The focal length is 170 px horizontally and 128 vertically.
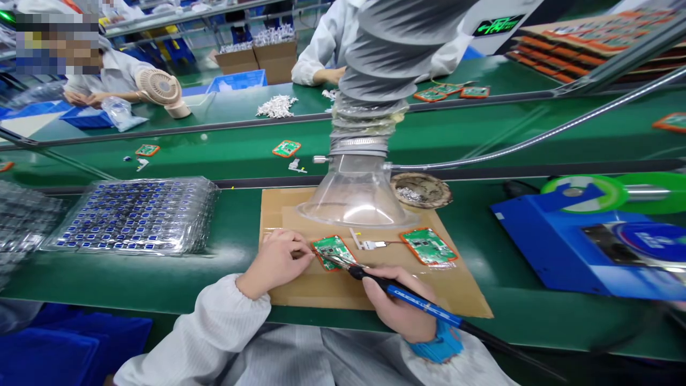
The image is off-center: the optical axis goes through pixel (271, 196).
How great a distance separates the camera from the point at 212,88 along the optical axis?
1312mm

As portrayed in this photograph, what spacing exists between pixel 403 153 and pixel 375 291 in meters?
1.022

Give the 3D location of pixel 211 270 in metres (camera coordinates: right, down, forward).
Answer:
(-0.128, 0.208, 0.363)

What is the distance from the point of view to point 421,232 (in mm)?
327

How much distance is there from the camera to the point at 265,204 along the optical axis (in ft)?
1.352

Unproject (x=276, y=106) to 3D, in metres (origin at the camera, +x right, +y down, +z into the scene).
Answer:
(0.017, -0.432, 0.623)

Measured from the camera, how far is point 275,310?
1.000ft

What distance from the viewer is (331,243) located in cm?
33.8

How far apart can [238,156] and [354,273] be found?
0.964 metres

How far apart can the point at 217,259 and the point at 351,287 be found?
0.903 feet

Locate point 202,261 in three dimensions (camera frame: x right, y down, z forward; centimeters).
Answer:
(-15.5, 19.2, 38.1)

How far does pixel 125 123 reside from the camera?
722mm

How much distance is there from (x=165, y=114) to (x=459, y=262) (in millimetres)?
1183

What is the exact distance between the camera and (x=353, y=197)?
0.815 feet

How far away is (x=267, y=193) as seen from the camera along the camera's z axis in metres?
0.428

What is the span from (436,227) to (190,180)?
551 mm

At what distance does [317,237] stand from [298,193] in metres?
0.143

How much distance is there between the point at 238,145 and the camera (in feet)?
3.167
